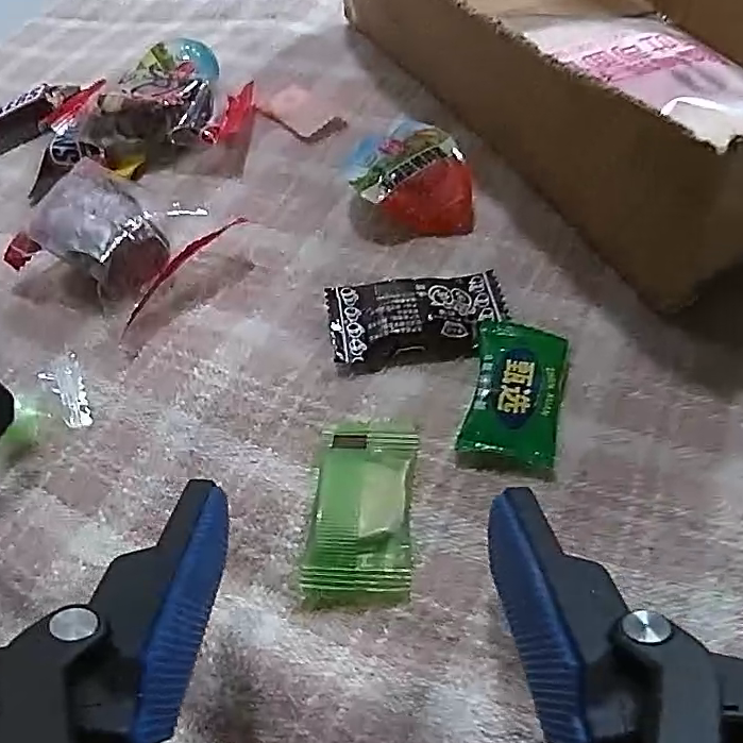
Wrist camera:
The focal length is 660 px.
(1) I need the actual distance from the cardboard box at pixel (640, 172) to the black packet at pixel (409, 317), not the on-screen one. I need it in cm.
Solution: roughly 7 cm
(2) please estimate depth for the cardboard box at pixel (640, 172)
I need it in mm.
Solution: roughly 157 mm
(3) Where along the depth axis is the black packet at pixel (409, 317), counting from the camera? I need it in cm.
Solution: roughly 18 cm
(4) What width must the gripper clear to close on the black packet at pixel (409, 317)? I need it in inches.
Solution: roughly 1 in
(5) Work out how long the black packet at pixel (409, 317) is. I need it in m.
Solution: roughly 0.05 m
